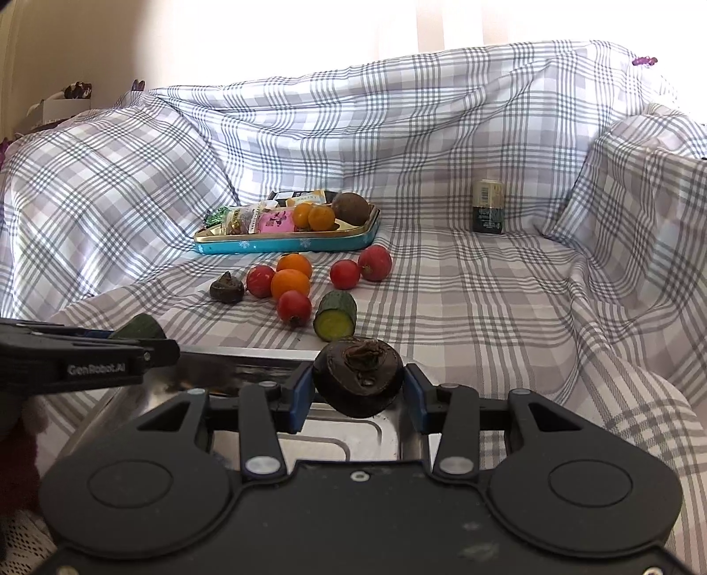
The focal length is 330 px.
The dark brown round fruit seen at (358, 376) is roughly 36mm across.
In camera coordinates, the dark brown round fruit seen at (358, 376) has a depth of 126mm.
